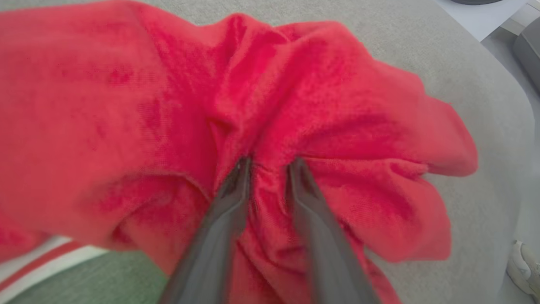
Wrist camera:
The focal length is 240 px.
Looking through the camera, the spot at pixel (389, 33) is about 9.6 in away.
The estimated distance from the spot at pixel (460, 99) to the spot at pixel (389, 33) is 4.1 in.
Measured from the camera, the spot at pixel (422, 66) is 9.3 in away.
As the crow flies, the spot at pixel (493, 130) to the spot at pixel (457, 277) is 7.2 in.
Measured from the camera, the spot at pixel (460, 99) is 9.4 in away.
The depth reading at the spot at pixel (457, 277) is 6.0 in.
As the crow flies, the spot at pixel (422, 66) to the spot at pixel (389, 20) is 2.7 in.
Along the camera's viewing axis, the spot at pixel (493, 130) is 9.5 in out.
